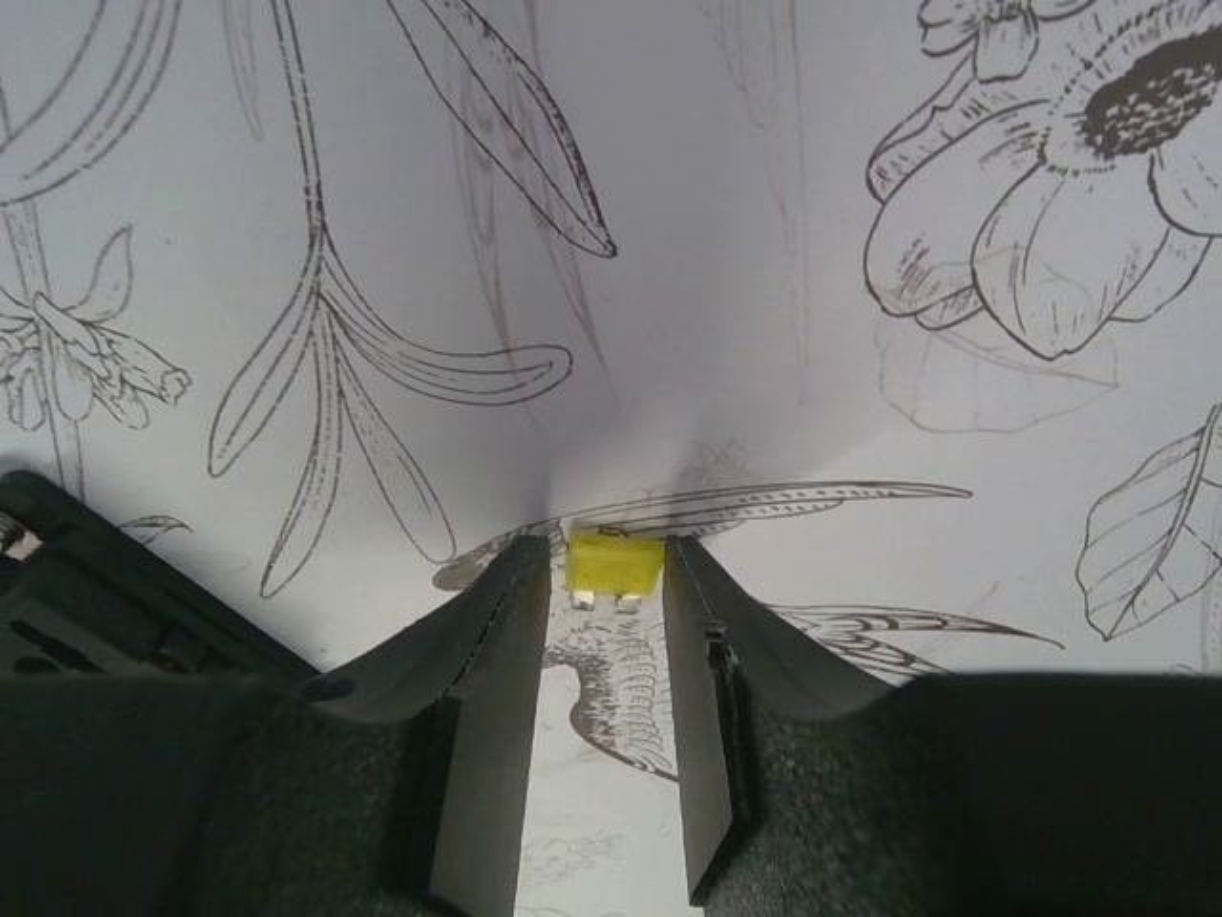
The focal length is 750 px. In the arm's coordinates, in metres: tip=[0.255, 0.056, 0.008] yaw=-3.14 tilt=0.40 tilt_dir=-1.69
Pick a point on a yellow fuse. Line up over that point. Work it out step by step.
Yellow fuse: at (608, 564)
Going straight down, the gripper lands at: (588, 551)
Gap right in the image: about 0.004 m
Gap up in the image: about -0.003 m
Image right, in the arm's axes = (cos(yaw), sin(yaw)) = (cos(-3.14), sin(-3.14)) = (-1.000, -0.002)
Image up, in the arm's axes = (-sin(yaw), cos(yaw)) = (0.002, -1.000)
Move = gap right * image right + gap up * image up = 0.004 * (-1.000, -0.002) + (-0.003) * (0.002, -1.000) = (-0.004, 0.003) m
New position = tip + move = (0.255, 0.056) + (-0.004, 0.003) = (0.251, 0.059) m
Distance to move = sqrt((-0.004)^2 + 0.003^2) = 0.005 m
Lined up before moving (within 0.02 m)? 0.005 < 0.02, so yes
